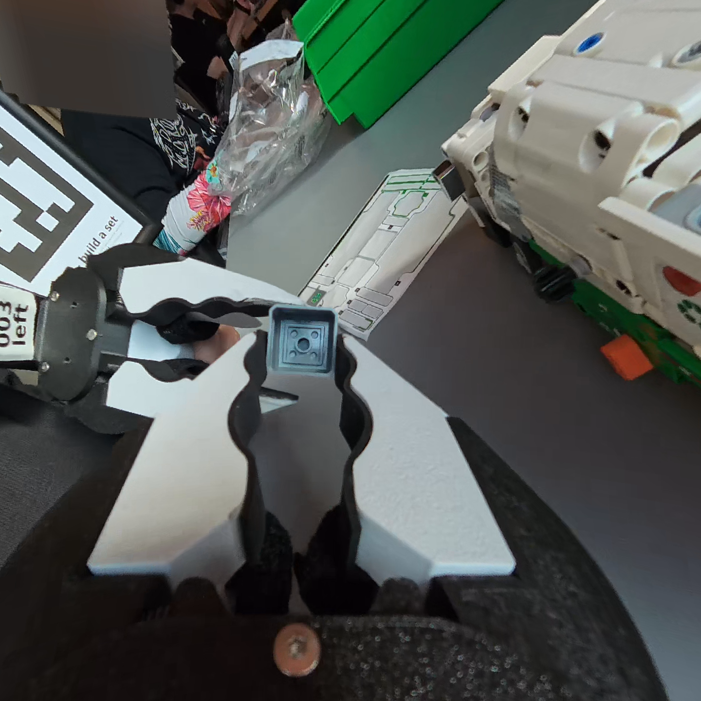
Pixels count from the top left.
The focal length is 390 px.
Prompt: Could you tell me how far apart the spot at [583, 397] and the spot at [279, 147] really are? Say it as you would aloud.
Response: Four hundred ninety-nine millimetres

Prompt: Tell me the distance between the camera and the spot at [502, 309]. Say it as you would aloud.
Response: Two hundred fourteen millimetres

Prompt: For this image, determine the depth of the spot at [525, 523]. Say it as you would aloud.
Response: Seventy-two millimetres

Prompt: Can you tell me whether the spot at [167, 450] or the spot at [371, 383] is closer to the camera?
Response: The spot at [167, 450]

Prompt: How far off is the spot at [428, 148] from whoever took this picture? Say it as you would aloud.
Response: Three hundred forty-nine millimetres

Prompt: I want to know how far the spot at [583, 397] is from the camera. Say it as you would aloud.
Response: One hundred sixty-seven millimetres

